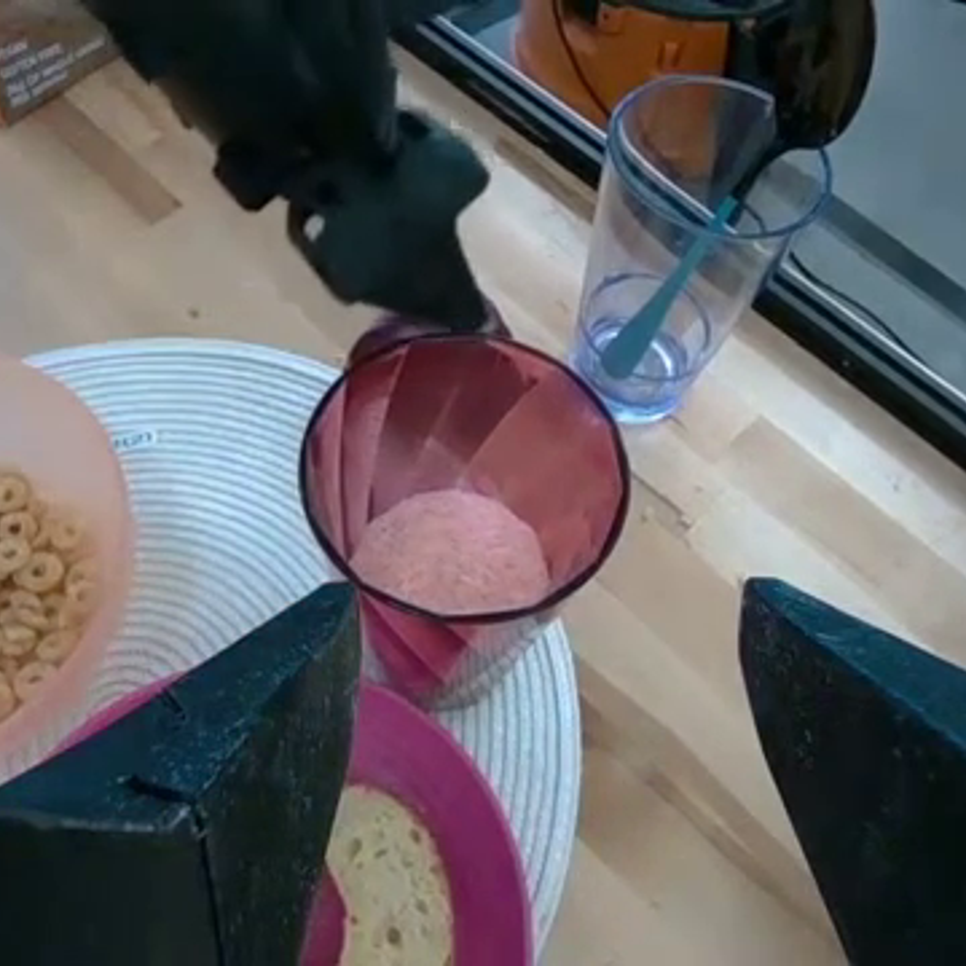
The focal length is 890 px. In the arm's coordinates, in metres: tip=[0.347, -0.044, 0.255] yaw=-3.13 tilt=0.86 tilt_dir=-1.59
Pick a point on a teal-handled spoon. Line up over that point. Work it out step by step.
Teal-handled spoon: pixel (674, 277)
Going straight down, the gripper lands at: (485, 853)
Error right in the picture ≈ 0.069 m
Error up in the picture ≈ 0.197 m
Picture right, in the arm's axes = (cos(yaw), sin(yaw)) = (cos(-3.13), sin(-3.13)) = (-1.000, -0.012)
Picture up, in the arm's axes = (-sin(yaw), cos(yaw)) = (0.012, -1.000)
Move = error right × picture right + error up × picture up = 0.069 × (-1.000, -0.012) + 0.197 × (0.012, -1.000) = (-0.067, -0.198) m
Goal = tip + move = (0.347, -0.044) + (-0.067, -0.198) = (0.280, -0.242) m
Length of the move = √((-0.067)² + (-0.198)²) = 0.209 m
Already lined up (within 0.02 m)? 0.209 ≥ 0.02, so no
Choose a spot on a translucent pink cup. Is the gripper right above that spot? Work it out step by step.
Translucent pink cup: pixel (462, 511)
Going straight down, the gripper lands at: (485, 853)
Error right in the picture ≈ -0.011 m
Error up in the picture ≈ 0.113 m
Picture right, in the arm's axes = (cos(yaw), sin(yaw)) = (cos(-3.13), sin(-3.13)) = (-1.000, -0.012)
Picture up, in the arm's axes = (-sin(yaw), cos(yaw)) = (0.012, -1.000)
Move = error right × picture right + error up × picture up = -0.011 × (-1.000, -0.012) + 0.113 × (0.012, -1.000) = (0.012, -0.113) m
Goal = tip + move = (0.347, -0.044) + (0.012, -0.113) = (0.359, -0.157) m
Length of the move = √(0.012² + (-0.113)²) = 0.114 m
Lined up (within 0.02 m)? 0.114 ≥ 0.02, so no
